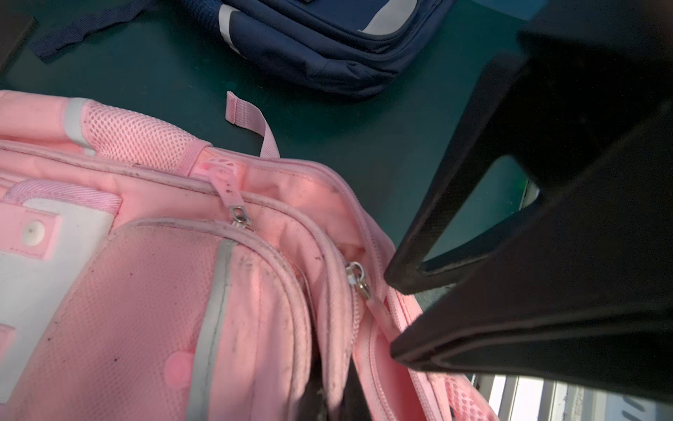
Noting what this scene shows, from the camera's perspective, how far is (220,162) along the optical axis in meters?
0.164

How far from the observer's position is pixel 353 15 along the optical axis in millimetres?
229

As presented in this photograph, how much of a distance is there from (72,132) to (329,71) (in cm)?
18.6

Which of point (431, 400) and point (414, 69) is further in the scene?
point (414, 69)

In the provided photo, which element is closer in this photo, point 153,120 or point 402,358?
point 402,358

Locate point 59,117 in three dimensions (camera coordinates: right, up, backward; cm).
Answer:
(-17.8, 6.1, -15.3)

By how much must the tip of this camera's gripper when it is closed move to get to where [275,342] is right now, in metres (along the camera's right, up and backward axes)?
(-0.025, 0.001, -0.004)

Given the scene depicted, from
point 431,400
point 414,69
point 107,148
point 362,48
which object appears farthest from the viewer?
point 414,69

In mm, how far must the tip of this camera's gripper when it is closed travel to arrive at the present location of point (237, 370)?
46

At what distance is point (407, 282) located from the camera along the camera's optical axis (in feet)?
0.336

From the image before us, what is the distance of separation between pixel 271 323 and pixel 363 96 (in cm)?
22.1

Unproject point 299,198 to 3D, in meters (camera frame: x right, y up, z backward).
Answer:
(-0.022, 0.011, -0.152)

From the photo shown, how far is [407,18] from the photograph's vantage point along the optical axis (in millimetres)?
231

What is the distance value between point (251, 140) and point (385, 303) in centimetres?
18.3

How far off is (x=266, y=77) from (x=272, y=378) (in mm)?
256

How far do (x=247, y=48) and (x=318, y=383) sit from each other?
0.241 m

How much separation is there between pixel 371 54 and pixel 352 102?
4.8 centimetres

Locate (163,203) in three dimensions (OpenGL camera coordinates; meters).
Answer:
(-0.110, 0.008, -0.152)

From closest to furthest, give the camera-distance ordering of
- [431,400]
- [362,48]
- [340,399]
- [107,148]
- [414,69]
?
[340,399] < [431,400] < [107,148] < [362,48] < [414,69]

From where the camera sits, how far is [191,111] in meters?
0.228

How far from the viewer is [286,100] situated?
24.2cm

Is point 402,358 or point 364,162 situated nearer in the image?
point 402,358

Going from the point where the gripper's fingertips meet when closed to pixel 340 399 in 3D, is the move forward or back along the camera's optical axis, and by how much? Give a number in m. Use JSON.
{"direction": "back", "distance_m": 0.023}

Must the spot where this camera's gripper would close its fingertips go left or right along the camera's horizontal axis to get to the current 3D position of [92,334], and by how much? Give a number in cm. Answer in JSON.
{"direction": "left", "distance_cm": 12.0}

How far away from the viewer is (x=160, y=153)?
0.162 meters

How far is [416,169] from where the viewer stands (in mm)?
234

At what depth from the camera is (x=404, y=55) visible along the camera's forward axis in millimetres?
228
